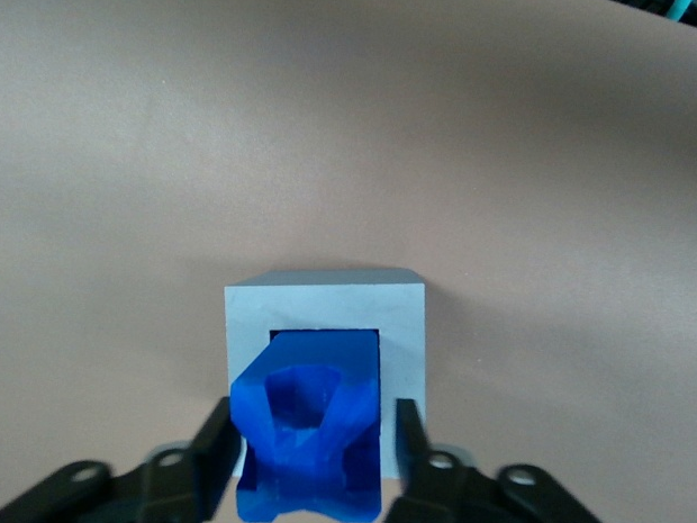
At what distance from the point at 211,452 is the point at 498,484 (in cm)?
7.3

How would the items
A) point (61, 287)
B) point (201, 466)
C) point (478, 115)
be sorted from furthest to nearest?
point (61, 287), point (478, 115), point (201, 466)

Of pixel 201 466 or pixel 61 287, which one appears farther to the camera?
pixel 61 287

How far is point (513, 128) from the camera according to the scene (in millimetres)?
261

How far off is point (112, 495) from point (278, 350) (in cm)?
7.0

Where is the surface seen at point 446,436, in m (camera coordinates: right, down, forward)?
(0.063, 0.112, 0.275)

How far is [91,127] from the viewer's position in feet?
0.900

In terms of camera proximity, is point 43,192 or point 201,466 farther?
point 43,192

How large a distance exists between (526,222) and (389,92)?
0.115 meters

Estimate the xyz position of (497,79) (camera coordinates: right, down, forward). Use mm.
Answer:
(90, -110, 259)

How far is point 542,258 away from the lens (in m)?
0.265

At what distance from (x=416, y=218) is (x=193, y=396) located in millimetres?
184

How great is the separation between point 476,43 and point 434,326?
0.174 metres

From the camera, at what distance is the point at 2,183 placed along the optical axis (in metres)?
0.280

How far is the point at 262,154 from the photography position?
0.886 ft

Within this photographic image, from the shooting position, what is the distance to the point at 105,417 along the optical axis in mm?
287

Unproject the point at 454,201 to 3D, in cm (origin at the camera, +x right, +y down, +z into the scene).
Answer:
(6.5, -3.7, 26.6)

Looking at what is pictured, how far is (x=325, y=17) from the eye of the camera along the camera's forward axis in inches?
10.32

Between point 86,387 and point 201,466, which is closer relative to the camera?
point 201,466

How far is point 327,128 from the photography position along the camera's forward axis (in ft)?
0.875

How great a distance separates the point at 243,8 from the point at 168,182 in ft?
0.385

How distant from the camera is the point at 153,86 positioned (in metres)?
0.271

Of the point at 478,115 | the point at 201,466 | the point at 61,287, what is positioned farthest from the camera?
the point at 61,287
